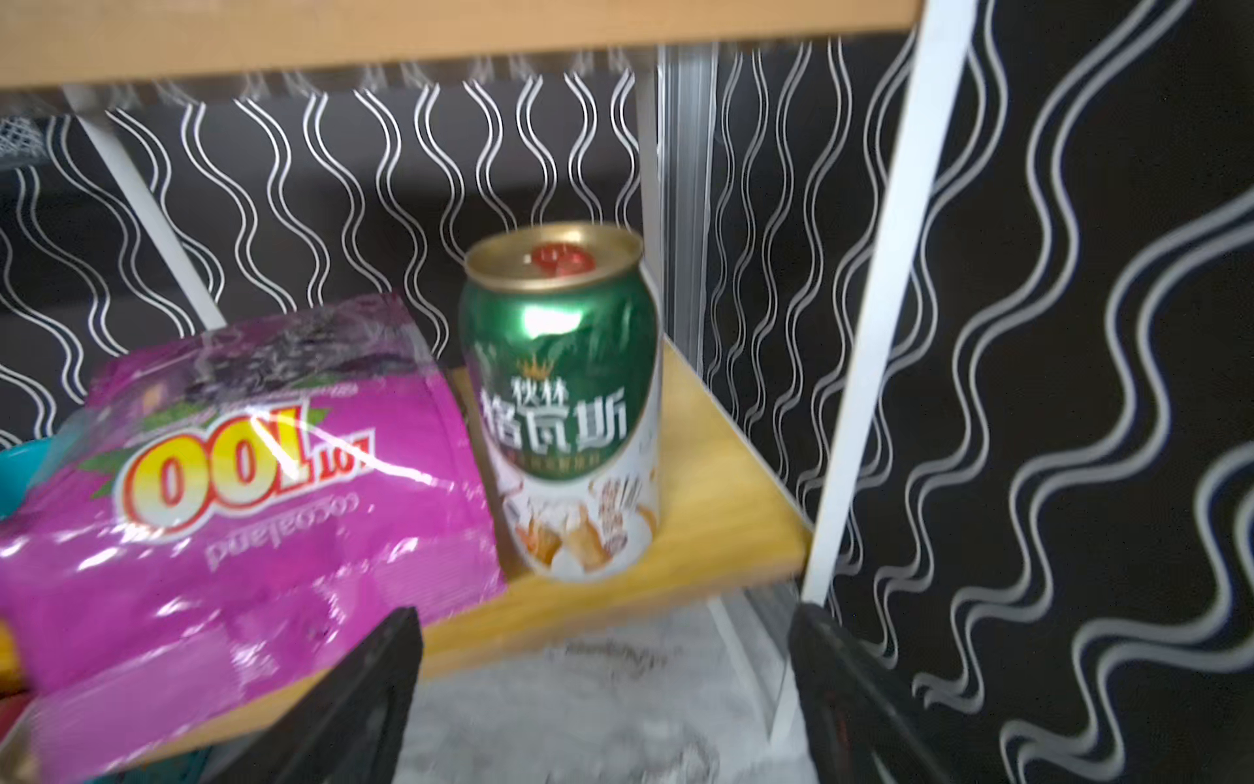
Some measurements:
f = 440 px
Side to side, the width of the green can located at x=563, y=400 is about 0.057 m.
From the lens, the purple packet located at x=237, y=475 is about 0.142 m away.
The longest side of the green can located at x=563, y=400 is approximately 0.120 m.
